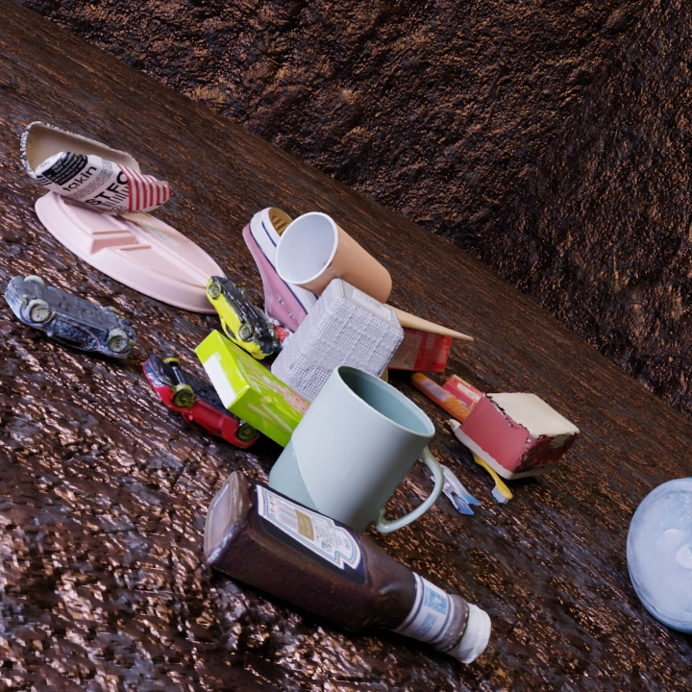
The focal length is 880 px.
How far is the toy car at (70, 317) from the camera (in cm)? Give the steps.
Edges: (5, 289), (134, 346)
Actual size across the line of sight ≈ 10.7 cm
Size in pixels = sqrt((134 - 5)^2 + (346 - 289)^2) = 141 px
Distance from the camera = focal length * actual size / size in pixels = 880 * 10.7 / 141 = 66.8 cm
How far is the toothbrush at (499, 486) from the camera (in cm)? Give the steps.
Edges: (447, 421), (508, 501)
Actual size across the line of sight ≈ 11.4 cm
Size in pixels = sqrt((508 - 447)^2 + (501 - 421)^2) = 101 px
Distance from the camera = focal length * actual size / size in pixels = 880 * 11.4 / 101 = 99.3 cm
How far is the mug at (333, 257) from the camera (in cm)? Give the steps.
Edges: (294, 219), (384, 303)
Actual size across the line of sight ≈ 12.9 cm
Size in pixels = sqrt((384 - 294)^2 + (303 - 219)^2) = 123 px
Distance from the camera = focal length * actual size / size in pixels = 880 * 12.9 / 123 = 92.3 cm
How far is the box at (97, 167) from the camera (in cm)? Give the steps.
Edges: (20, 143), (169, 198)
Actual size across the line of sight ≈ 16.8 cm
Size in pixels = sqrt((169 - 20)^2 + (198 - 143)^2) = 159 px
Distance from the camera = focal length * actual size / size in pixels = 880 * 16.8 / 159 = 93.0 cm
